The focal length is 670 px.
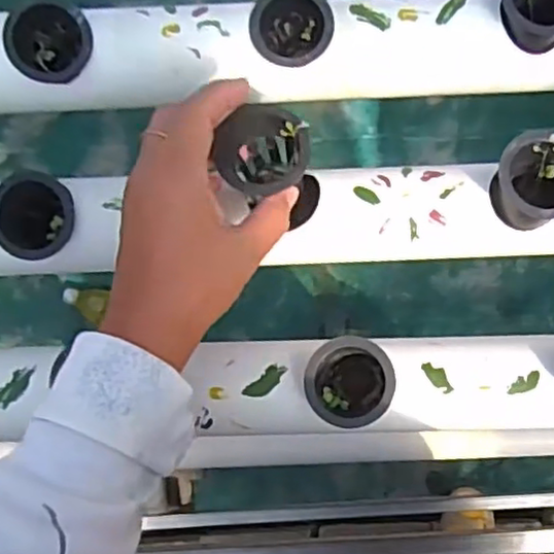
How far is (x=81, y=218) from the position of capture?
46.1 centimetres

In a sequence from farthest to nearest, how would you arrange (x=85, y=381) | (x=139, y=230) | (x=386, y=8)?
(x=386, y=8), (x=139, y=230), (x=85, y=381)

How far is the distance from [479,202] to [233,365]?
0.181m

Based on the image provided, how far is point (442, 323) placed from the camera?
1.364 meters

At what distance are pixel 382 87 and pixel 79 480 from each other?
305 millimetres

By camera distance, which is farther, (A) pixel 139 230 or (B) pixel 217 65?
(B) pixel 217 65

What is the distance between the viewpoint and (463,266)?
1.408 m

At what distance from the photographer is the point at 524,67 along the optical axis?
0.446 meters

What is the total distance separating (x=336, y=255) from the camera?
436 mm

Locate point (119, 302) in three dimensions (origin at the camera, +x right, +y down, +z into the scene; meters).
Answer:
(-0.076, 0.016, 0.366)

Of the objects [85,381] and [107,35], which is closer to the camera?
[85,381]

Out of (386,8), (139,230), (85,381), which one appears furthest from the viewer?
(386,8)

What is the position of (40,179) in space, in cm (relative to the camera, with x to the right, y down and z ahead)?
(-13.6, -5.3, 46.2)

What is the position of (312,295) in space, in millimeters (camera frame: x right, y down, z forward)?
(81, 44, 1438)

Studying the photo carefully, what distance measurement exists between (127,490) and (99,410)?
0.041m

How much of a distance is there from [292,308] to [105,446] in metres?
1.135

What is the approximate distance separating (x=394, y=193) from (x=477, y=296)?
3.332 ft

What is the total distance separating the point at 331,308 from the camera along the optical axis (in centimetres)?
144.0

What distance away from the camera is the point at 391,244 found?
429 mm

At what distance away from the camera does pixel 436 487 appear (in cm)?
129.8

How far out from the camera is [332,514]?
1.117 metres

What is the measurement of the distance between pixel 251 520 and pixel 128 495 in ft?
2.737
